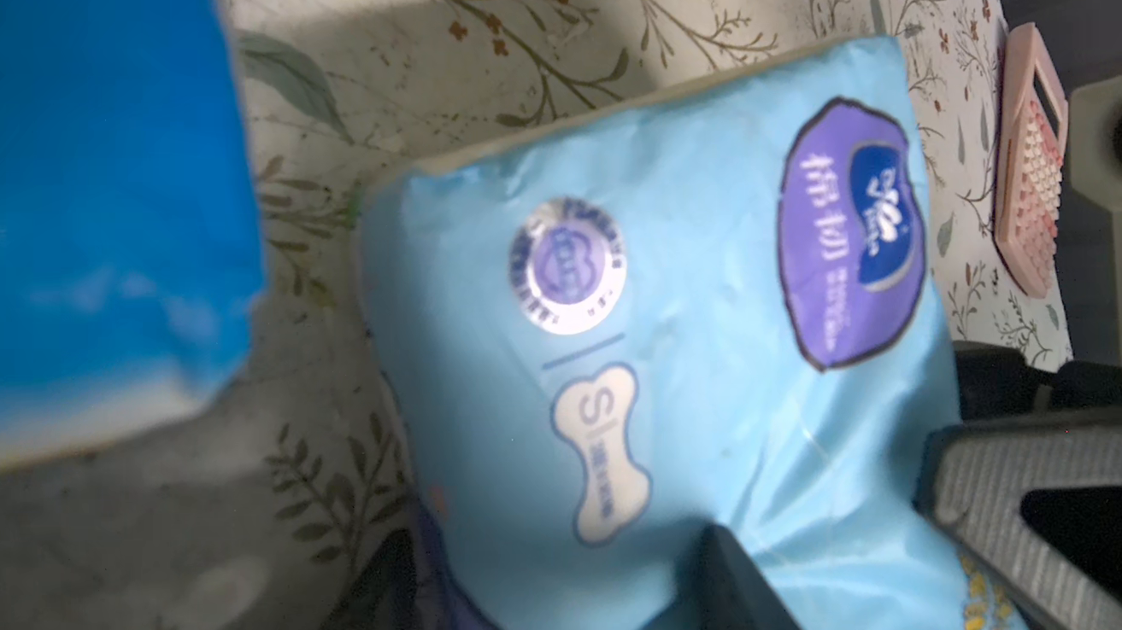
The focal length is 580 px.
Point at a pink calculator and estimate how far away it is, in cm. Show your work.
Position in the image: (1034, 99)
Opposite edges: (1022, 289), (1039, 34)
Size in the image = √((1039 − 1022)² + (289 − 34)²) = 256 px
Real size ≈ 16.0 cm
Depth = focal length × real size / size in the image = 580 × 16.0 / 256 = 36.2 cm
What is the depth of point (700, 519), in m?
0.09
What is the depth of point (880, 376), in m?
0.10
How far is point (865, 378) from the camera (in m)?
0.10
